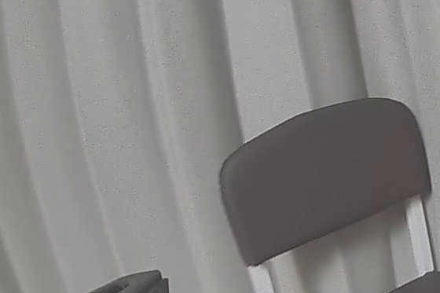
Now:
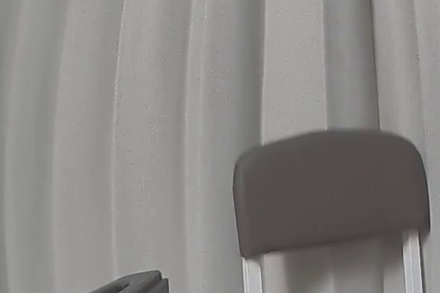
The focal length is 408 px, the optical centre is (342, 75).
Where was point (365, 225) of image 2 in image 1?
[364, 206]
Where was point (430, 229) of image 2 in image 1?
[431, 190]
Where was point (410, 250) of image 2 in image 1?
[414, 214]
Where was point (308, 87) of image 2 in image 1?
[282, 59]
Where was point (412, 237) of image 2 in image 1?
[415, 202]
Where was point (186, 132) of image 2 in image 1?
[160, 129]
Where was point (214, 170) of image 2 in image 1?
[199, 167]
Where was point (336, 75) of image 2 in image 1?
[312, 43]
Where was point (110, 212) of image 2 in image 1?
[103, 218]
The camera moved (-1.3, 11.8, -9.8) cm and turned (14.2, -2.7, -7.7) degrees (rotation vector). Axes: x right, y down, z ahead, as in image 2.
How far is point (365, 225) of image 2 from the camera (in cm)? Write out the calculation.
Same point in image 1: (364, 206)
Lens distortion: too large to triangulate
Estimated depth ≈ 72.6 cm
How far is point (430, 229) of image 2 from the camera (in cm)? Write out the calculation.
Same point in image 1: (431, 190)
Lens distortion: too large to triangulate
Estimated depth ≈ 78.9 cm
